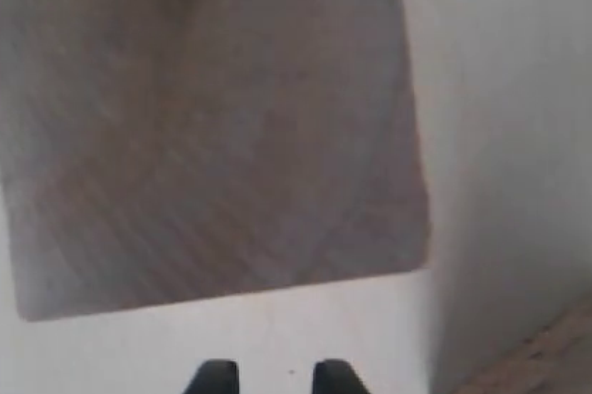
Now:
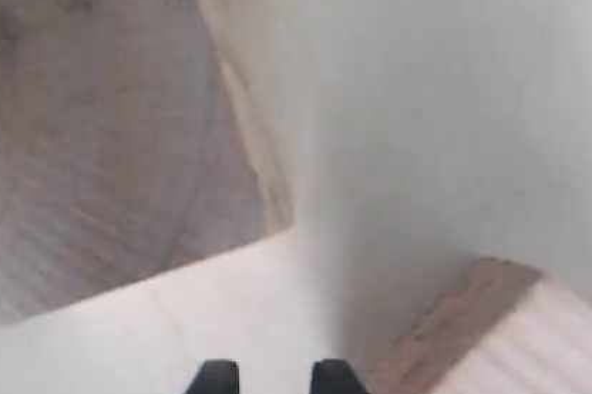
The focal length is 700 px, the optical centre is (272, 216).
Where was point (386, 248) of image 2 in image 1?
[508, 252]
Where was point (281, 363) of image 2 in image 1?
[370, 360]
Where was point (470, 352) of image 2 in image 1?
out of view
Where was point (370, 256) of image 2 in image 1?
[489, 259]
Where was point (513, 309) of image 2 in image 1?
out of view
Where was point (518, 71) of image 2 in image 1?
out of view
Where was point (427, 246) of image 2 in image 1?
[555, 258]
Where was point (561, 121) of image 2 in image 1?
out of view
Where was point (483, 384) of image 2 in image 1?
out of view
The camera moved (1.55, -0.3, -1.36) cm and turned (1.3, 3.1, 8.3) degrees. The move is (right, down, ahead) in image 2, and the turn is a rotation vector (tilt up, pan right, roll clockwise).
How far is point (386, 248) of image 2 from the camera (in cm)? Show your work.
Match in image 1: (508, 252)
Lens distortion: small
With the camera's turn undone = (508, 252) rotated by (-1.3, -3.1, -8.3) degrees = (471, 236)
Shift in x = 471 - 386 = 85 px
Pixels from centre = 471 - 272 = 199 px
Depth = (focal length · move right - pixels from centre · move ahead) / shift = (700 · 1.55 - 199 · (-1.36)) / 85 = (1085 - (-270.64)) / 85 = 1355.64 / 85 = 15.9 cm
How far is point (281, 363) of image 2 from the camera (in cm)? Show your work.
Match in image 1: (370, 360)
Lens distortion: small
With the camera's turn undone = (370, 360) rotated by (-1.3, -3.1, -8.3) degrees = (353, 363)
Shift in x = 353 - 281 = 72 px
Pixels from centre = 353 - 272 = 81 px
Depth = (focal length · move right - pixels from centre · move ahead) / shift = (700 · 1.55 - 81 · (-1.36)) / 72 = (1085 - (-110.16)) / 72 = 1195.16 / 72 = 16.6 cm
